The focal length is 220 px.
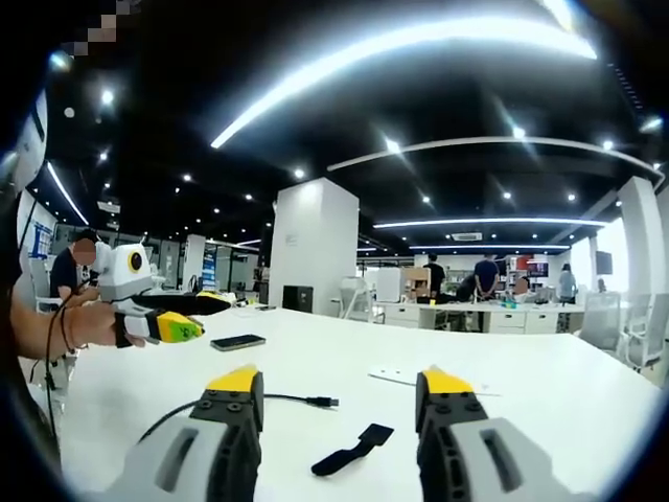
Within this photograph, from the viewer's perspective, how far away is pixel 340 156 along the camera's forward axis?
2.995 m

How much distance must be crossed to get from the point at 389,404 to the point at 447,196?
4.455m

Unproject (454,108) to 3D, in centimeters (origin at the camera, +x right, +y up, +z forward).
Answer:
(132.4, 179.7, 173.5)

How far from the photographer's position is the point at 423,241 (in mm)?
5508

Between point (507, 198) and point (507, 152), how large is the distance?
1536 mm

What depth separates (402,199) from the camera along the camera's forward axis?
4290 millimetres

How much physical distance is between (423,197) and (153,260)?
700.3cm

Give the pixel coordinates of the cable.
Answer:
[320,402]

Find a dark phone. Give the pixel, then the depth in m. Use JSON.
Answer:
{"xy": [237, 342], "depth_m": 0.552}

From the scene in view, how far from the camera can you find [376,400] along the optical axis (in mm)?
325

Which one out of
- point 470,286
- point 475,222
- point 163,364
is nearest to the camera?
point 163,364

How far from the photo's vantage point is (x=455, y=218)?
4603 mm

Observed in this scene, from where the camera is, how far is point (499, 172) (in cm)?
268.4

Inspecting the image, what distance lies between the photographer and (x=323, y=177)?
135.42 inches

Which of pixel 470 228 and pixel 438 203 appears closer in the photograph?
pixel 438 203

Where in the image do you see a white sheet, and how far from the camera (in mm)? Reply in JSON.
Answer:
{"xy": [401, 374], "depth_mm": 426}

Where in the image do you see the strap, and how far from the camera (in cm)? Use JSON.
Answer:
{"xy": [354, 453], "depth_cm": 18.3}

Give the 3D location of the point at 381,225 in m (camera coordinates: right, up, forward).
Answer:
(1.092, 1.035, 5.304)

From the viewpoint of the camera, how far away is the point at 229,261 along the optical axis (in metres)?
5.228

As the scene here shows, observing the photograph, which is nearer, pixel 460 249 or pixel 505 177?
pixel 505 177

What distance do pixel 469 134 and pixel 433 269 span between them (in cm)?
212.8
